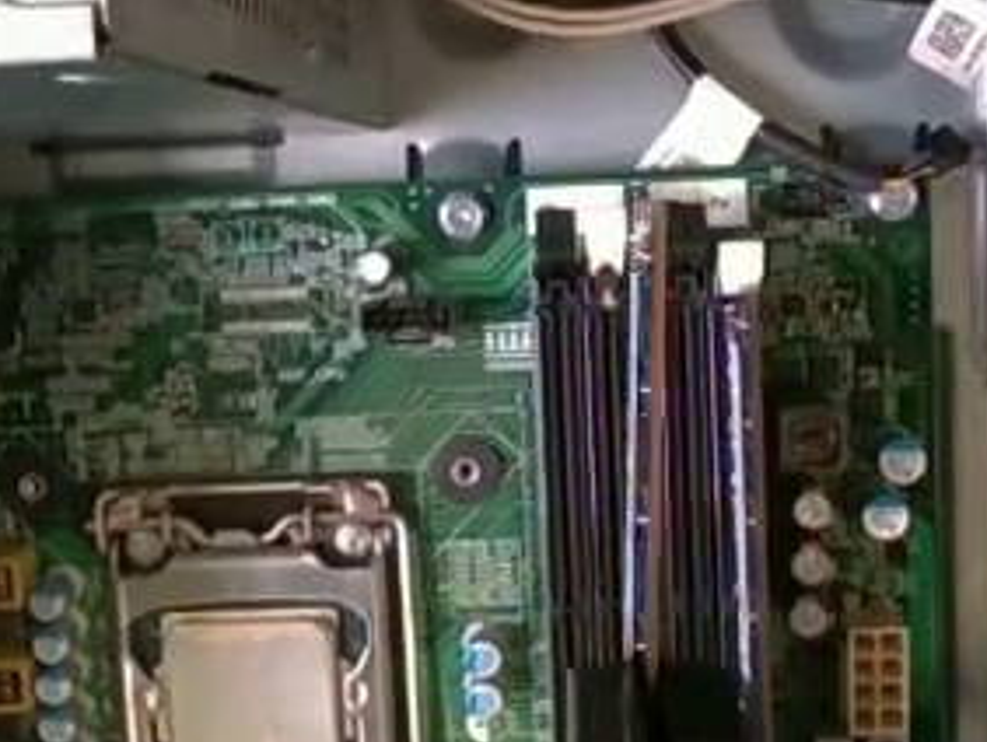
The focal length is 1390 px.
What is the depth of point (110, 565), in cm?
23.6
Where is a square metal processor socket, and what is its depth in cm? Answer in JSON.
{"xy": [246, 677], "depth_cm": 23.6}
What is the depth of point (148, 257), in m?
0.235
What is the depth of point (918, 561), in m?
0.238
